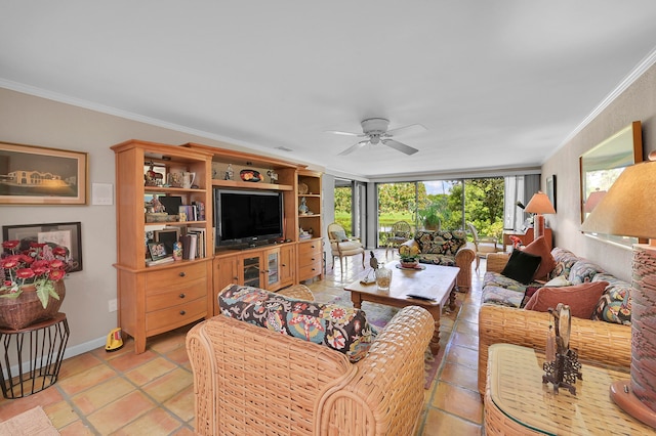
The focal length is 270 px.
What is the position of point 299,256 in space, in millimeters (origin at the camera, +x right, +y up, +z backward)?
(-452, -616, -4395)

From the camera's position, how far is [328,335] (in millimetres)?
1183

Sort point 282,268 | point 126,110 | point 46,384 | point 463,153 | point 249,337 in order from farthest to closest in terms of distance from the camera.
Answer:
point 463,153 → point 282,268 → point 126,110 → point 46,384 → point 249,337

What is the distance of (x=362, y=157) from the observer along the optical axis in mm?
5027

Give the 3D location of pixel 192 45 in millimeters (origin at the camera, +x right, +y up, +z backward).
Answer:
(-804, 1022, -1623)

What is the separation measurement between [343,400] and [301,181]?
14.0 feet

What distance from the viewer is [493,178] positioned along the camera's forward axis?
22.9 ft

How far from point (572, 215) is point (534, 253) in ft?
2.93

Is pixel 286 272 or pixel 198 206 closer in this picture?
pixel 198 206

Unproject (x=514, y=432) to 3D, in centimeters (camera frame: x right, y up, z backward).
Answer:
(68, -78, -100)

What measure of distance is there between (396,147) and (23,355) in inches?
149

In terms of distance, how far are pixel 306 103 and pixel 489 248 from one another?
5.40 metres

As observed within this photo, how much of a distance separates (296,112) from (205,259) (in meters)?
1.83

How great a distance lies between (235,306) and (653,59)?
2.96 meters

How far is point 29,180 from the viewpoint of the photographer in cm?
216

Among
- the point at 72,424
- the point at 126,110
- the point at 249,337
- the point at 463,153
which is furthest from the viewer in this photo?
the point at 463,153

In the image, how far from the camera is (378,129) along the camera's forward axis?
9.42 ft

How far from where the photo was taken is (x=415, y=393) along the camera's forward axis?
1.52 meters

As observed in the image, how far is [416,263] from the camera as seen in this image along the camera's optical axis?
3664 mm

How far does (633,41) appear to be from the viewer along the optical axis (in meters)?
1.59

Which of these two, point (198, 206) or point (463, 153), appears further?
point (463, 153)

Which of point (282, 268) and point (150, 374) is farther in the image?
point (282, 268)

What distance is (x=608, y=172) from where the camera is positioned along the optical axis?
2322 mm
